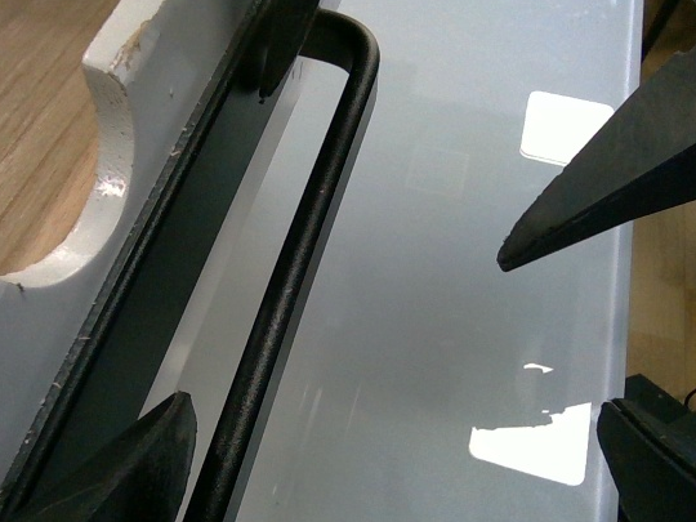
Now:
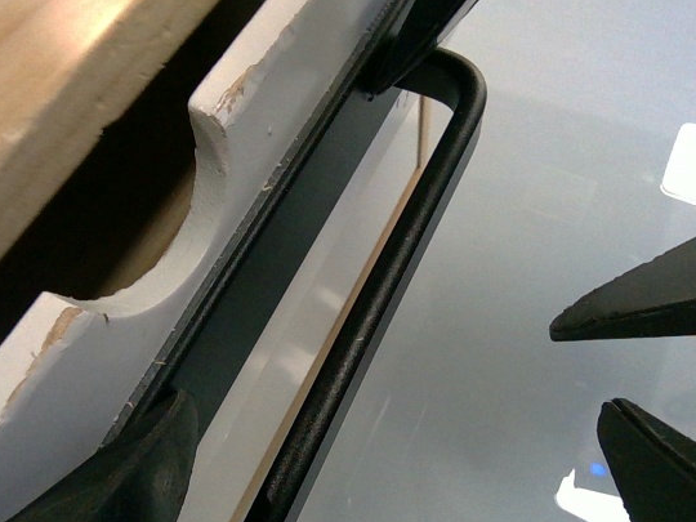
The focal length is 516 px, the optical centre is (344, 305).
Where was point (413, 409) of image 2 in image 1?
[193, 331]
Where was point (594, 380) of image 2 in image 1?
[355, 277]
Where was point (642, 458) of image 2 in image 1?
on the gripper
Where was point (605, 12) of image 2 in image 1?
out of view
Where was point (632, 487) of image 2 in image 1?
on the gripper
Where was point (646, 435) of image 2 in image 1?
on the gripper
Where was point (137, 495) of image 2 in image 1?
on the gripper
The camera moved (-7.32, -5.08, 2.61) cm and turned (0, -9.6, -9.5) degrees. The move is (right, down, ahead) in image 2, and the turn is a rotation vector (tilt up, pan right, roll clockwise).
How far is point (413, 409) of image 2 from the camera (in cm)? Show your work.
Same point in image 1: (193, 331)
Lens distortion: small
With the camera's turn undone = (193, 331) rotated by (0, 9.6, 9.5) degrees = (281, 313)
Shift in x = 281 - 413 = -132 px
Pixels from centre = 281 - 344 = -63 px
Depth = (focal length * move right - pixels from centre * move ahead) / shift = (516 * (-7.32) - (-63) * 2.61) / (-132) = (-3777.12 - (-164.43)) / (-132) = -3612.69 / (-132) = 27.4 cm
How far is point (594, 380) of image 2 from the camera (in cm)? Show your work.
Same point in image 1: (355, 277)
Lens distortion: small
With the camera's turn undone = (355, 277) rotated by (0, 9.6, 9.5) degrees = (447, 286)
Shift in x = 447 - 594 = -147 px
Pixels from centre = 447 - 344 = 103 px
Depth = (focal length * move right - pixels from centre * move ahead) / shift = (516 * (-7.32) - 103 * 2.61) / (-147) = (-3777.12 - 268.83) / (-147) = -4045.95 / (-147) = 27.5 cm
